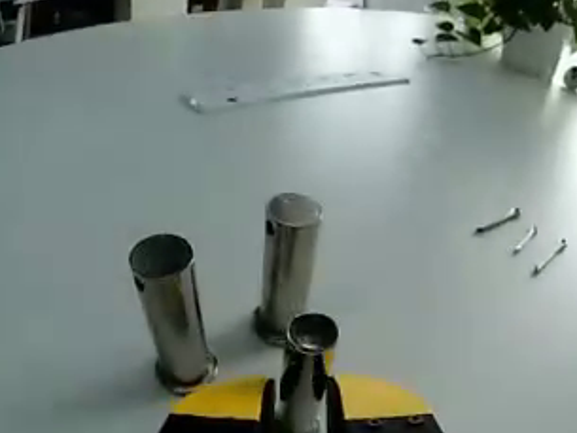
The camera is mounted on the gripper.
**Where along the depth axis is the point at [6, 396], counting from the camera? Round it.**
5 in

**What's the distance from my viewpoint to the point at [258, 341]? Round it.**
7 in

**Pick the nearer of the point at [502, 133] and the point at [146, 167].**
the point at [146, 167]

